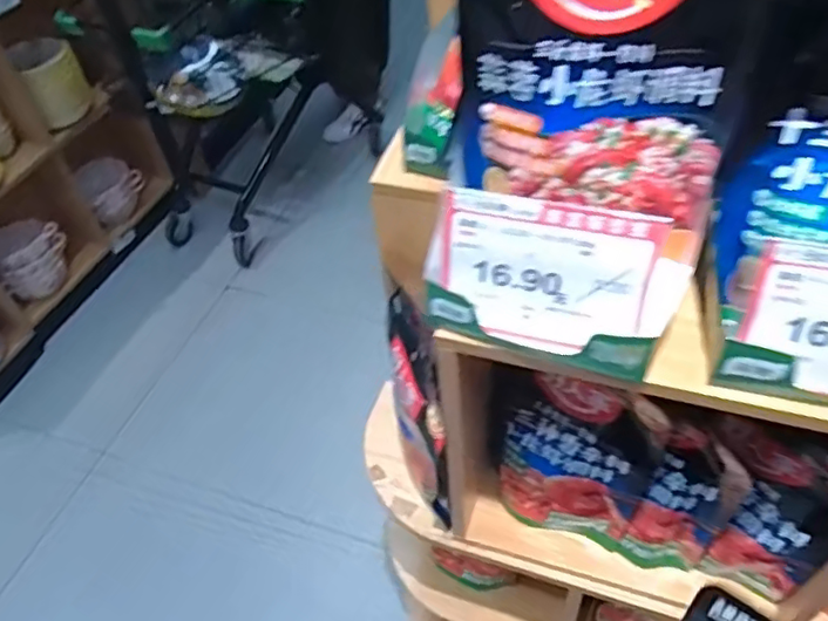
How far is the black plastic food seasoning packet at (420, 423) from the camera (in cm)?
74.1
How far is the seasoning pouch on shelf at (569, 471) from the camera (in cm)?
68.7
